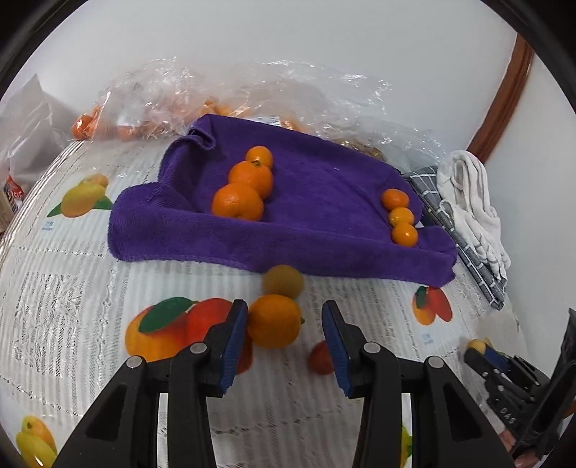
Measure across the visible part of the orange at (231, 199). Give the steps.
True size ≈ 3.8 cm
Opposite edges: (213, 197), (263, 204)
Size in pixels = sqrt((263 - 213)^2 + (204 - 197)^2) = 50 px
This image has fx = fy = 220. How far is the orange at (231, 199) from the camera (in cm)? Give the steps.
Depth = focal length * true size / size in pixels = 220 * 3.8 / 50 = 16.7 cm
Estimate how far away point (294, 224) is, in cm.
20.6
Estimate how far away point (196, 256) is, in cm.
15.0
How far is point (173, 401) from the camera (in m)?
0.048
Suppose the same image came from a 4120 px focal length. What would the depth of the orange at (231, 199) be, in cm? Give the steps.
Depth = focal length * true size / size in pixels = 4120 * 3.8 / 50 = 313.1 cm
